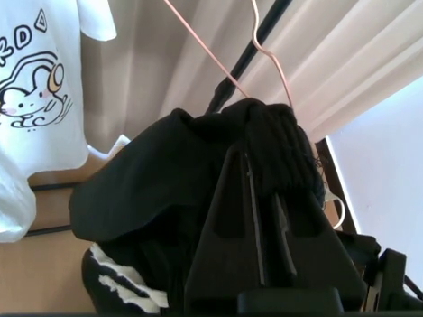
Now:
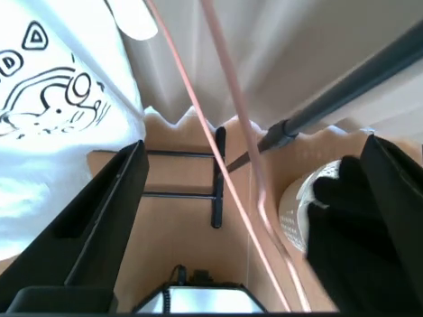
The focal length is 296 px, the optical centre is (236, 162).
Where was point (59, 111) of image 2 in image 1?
[40, 94]
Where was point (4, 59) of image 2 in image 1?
[21, 32]
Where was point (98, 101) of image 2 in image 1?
[65, 95]
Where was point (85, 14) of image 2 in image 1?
[67, 14]
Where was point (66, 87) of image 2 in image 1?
[50, 71]
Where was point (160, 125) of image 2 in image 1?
[89, 158]
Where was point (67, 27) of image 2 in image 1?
[57, 20]
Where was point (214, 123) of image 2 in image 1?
hidden
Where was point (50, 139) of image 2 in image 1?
[17, 135]
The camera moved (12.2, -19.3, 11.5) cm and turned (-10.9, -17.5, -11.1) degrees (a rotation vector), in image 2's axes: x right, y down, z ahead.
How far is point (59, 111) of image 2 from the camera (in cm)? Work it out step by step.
In image 1: (40, 94)
Lens distortion: small
Corrected for the turn = (40, 94) rotated by (10.9, 17.5, 11.1) degrees = (162, 18)
Shift in x = 162 − 59 = 103 px
Pixels from centre = 162 − 236 = -74 px
Depth = (focal length × move right − pixels from centre × move ahead) / shift = (296 × 12.2 − (-74) × 11.5) / 103 = (3611.2 − (-851)) / 103 = 4462.2 / 103 = 43.3 cm
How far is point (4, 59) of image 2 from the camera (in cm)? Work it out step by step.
In image 1: (21, 32)
Lens distortion: too large to triangulate
Depth ≈ 30.9 cm
